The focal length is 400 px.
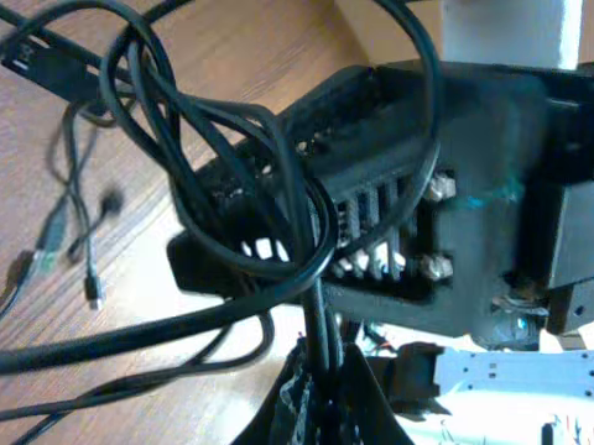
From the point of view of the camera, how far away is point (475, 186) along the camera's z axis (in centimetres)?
8.5

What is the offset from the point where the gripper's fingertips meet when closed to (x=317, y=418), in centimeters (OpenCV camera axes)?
(-0.5, 0.0, -2.6)

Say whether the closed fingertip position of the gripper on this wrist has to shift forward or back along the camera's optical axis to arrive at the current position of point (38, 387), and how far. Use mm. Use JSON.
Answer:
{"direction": "forward", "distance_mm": 232}

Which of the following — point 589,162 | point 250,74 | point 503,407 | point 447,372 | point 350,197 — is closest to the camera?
point 589,162

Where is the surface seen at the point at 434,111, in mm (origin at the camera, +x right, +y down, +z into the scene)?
(29, -23, 81)

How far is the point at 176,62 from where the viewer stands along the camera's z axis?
1.546 ft

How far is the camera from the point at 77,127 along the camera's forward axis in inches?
15.07

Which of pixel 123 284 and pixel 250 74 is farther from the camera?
pixel 250 74

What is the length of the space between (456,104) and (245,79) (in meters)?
0.502

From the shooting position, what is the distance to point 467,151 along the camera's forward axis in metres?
0.083

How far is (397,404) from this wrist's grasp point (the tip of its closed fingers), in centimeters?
42.7

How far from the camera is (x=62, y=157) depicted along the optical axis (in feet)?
1.211

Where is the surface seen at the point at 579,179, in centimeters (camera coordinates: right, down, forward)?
(6.0, -0.9, 8.0)

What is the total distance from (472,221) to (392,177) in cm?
2.1

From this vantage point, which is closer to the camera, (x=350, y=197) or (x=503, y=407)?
(x=350, y=197)

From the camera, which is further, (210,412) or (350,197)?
(210,412)

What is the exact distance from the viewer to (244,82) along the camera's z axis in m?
0.541

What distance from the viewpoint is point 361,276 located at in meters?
0.104

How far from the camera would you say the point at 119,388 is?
368 mm

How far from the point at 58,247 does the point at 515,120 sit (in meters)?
0.371

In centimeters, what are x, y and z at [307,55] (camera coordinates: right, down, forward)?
(1.8, -27.1, 65.0)

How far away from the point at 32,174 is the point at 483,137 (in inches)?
14.69

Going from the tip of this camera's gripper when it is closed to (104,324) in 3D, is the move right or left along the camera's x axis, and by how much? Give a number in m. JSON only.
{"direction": "left", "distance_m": 0.176}

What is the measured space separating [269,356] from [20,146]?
0.327 meters

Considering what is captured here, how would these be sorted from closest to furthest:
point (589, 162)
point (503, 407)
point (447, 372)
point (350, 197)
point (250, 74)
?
point (589, 162) < point (350, 197) < point (503, 407) < point (447, 372) < point (250, 74)

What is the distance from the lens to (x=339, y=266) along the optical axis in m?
0.103

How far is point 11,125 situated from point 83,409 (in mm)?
240
